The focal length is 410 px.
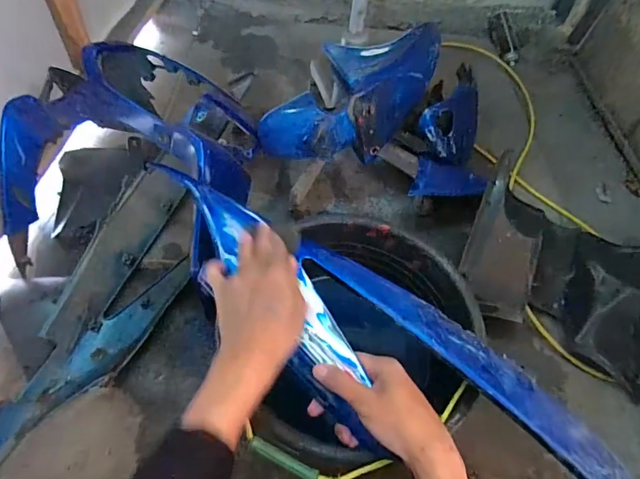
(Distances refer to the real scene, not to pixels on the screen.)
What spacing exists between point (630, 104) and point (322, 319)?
3.954 ft

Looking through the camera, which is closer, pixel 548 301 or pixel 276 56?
pixel 548 301

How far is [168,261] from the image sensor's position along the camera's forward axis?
821mm

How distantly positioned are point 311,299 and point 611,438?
2.043ft

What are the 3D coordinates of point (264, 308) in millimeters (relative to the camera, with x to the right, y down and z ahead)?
(-54, 67, 402)

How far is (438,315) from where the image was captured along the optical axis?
0.512 metres

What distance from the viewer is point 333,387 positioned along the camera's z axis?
416 millimetres

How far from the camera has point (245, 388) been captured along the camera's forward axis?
35.7cm

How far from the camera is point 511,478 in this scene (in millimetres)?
650

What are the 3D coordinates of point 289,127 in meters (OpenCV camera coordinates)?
(-0.059, -0.213, 0.790)

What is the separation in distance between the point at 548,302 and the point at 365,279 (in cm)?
51.8

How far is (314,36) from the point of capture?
1564 millimetres

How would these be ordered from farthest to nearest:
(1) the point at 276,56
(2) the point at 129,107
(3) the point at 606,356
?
(1) the point at 276,56
(3) the point at 606,356
(2) the point at 129,107

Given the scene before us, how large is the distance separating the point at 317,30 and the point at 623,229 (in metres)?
1.193

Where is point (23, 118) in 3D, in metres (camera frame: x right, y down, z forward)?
(-0.505, -0.205, 0.703)

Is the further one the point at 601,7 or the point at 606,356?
the point at 601,7

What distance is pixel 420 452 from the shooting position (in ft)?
1.199

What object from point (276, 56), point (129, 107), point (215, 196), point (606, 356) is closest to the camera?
point (215, 196)

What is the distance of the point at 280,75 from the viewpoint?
135.5 cm

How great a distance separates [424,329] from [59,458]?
0.586 meters

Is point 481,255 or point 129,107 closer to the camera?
point 129,107

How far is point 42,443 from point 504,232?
2.768 feet

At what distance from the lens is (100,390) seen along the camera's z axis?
0.685m
